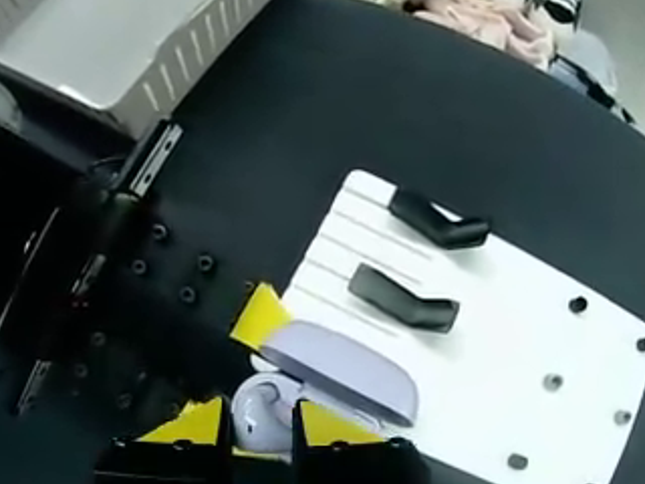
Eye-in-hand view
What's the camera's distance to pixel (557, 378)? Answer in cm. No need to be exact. 26 cm
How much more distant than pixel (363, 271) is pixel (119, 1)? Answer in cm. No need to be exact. 13 cm
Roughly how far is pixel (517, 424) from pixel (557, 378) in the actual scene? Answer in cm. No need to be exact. 4 cm
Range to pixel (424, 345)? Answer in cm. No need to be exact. 27 cm
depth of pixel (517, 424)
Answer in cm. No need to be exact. 26 cm
